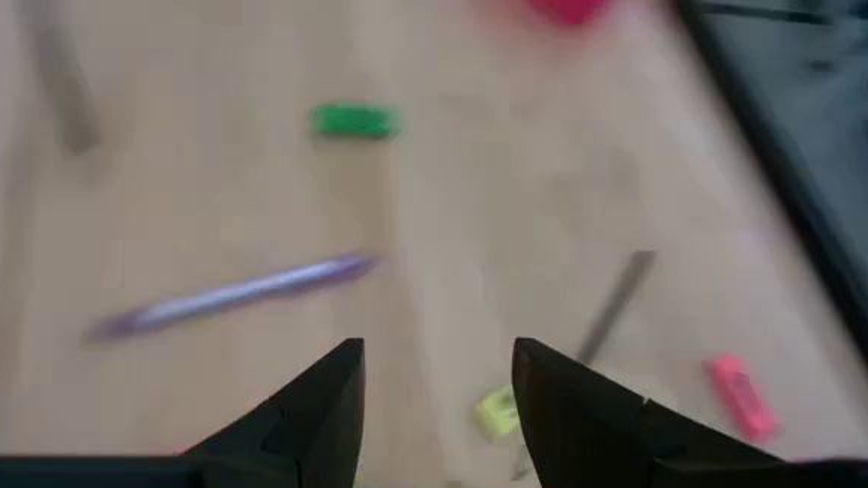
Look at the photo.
Q1. Should a rope on the pink eraser at 754,415 be pulled rightwards to centre it in the frame?
A1. No

Q2. Would it be wrong to deny that the green eraser at 364,120 is to the left of the pink eraser at 754,415, from the camera's perspective?
A2. Yes

